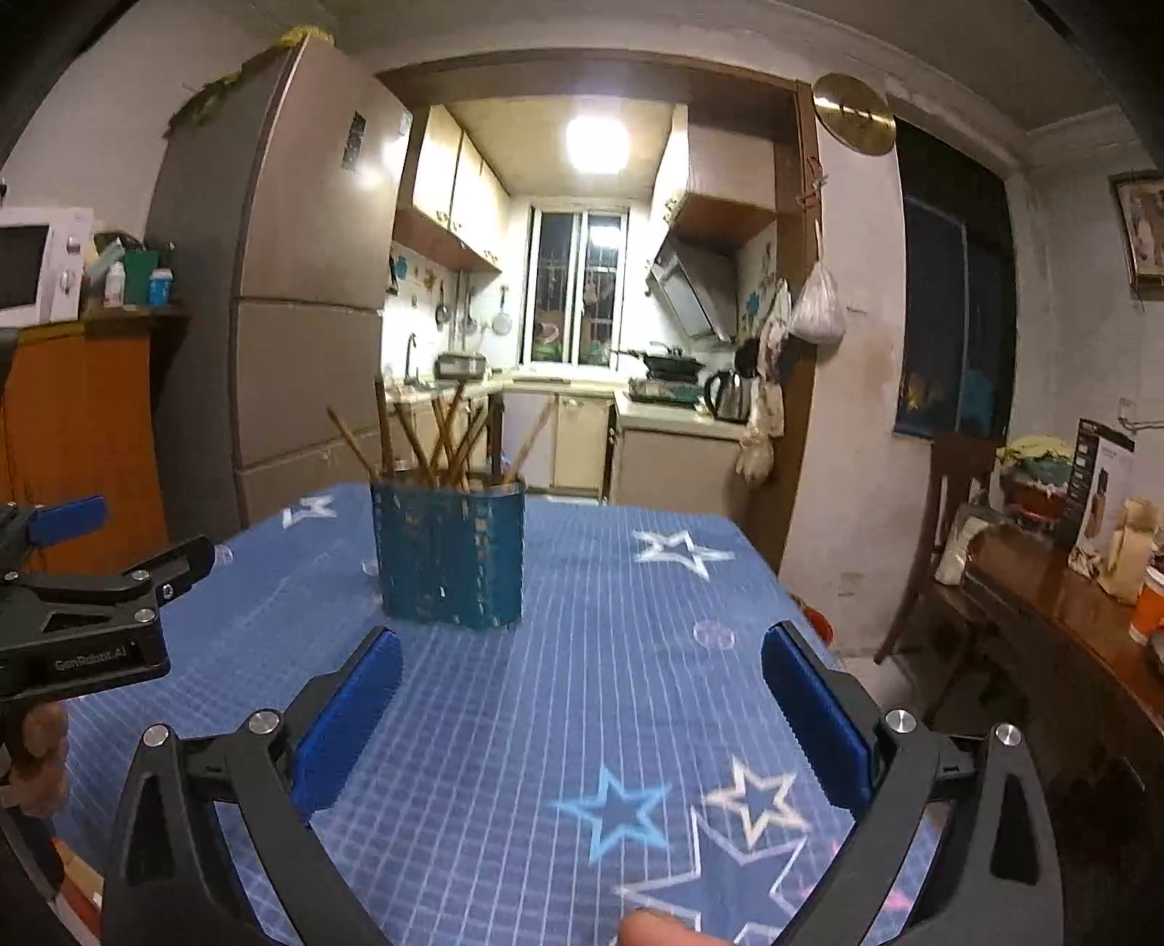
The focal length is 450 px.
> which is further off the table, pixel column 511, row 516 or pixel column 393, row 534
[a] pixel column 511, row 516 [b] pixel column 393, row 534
[a] pixel column 511, row 516
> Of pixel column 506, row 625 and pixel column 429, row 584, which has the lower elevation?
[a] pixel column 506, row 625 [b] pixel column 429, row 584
[a] pixel column 506, row 625
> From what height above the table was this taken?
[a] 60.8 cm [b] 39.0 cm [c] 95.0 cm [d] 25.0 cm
[d] 25.0 cm
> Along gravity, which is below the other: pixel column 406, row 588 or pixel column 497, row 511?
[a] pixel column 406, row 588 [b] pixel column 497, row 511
[a] pixel column 406, row 588
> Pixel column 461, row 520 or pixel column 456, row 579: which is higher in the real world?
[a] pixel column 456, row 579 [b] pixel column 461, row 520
[b] pixel column 461, row 520
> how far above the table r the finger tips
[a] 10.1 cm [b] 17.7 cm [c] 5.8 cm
[b] 17.7 cm
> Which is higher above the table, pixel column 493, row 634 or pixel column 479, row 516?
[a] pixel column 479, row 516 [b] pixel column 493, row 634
[a] pixel column 479, row 516
